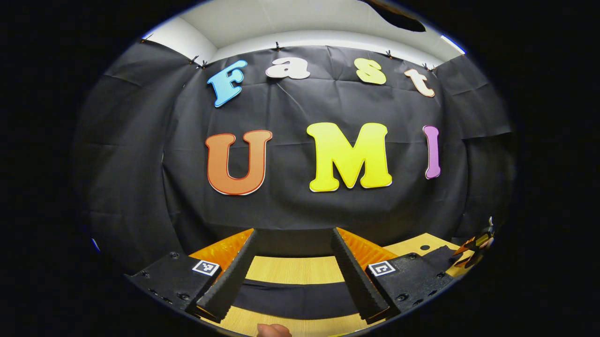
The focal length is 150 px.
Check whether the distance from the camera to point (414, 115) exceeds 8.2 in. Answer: yes
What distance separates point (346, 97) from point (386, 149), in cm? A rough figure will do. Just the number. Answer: 28
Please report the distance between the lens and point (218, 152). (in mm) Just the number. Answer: 523
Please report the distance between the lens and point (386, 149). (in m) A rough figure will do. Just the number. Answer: 0.52
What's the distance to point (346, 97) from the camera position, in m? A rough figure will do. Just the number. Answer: 0.52
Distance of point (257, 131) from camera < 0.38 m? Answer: no
